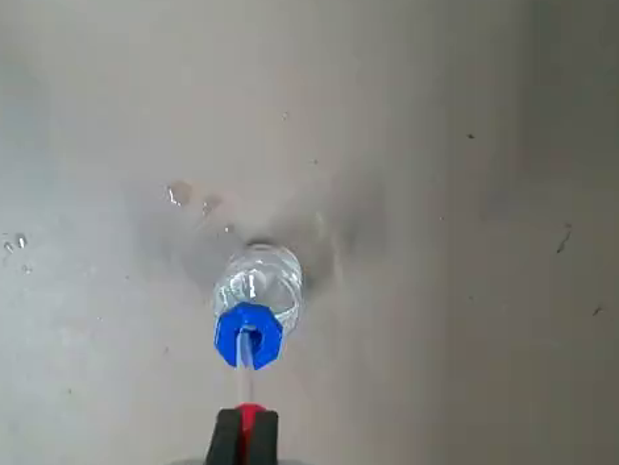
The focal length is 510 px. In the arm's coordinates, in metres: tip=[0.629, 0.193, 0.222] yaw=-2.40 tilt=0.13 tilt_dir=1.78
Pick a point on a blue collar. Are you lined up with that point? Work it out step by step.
Blue collar: pixel (246, 332)
Going straight down, the gripper lands at: (278, 304)
Gap right in the picture: about -0.014 m
Gap up in the picture: about -0.008 m
Picture right, in the arm's axes = (cos(yaw), sin(yaw)) = (cos(-2.40), sin(-2.40)) = (-0.737, -0.675)
Picture up, in the arm's axes = (-sin(yaw), cos(yaw)) = (0.675, -0.737)
Move = gap right * picture right + gap up * picture up = -0.014 * (-0.737, -0.675) + (-0.008) * (0.675, -0.737) = (0.005, 0.015) m
Goal = tip + move = (0.629, 0.193) + (0.005, 0.015) = (0.634, 0.208) m
Length of the move = sqrt(0.005^2 + 0.015^2) = 0.016 m
Lined up (within 0.02 m)? 0.016 < 0.02, so yes
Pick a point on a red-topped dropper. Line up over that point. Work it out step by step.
Red-topped dropper: pixel (246, 426)
Going straight down, the gripper lands at: (278, 304)
Gap right in the picture: about 0.002 m
Gap up in the picture: about 0.012 m (measured parallel to the ground, though from here the point appears below the landing spot)
Picture right, in the arm's axes = (cos(yaw), sin(yaw)) = (cos(-2.40), sin(-2.40)) = (-0.737, -0.675)
Picture up, in the arm's axes = (-sin(yaw), cos(yaw)) = (0.675, -0.737)
Move = gap right * picture right + gap up * picture up = 0.002 * (-0.737, -0.675) + 0.012 * (0.675, -0.737) = (0.007, -0.010) m
Goal = tip + move = (0.629, 0.193) + (0.007, -0.010) = (0.636, 0.183) m
Length of the move = sqrt(0.007^2 + (-0.010)^2) = 0.012 m
Lined up before moving (within 0.02 m)? 0.012 < 0.02, so yes
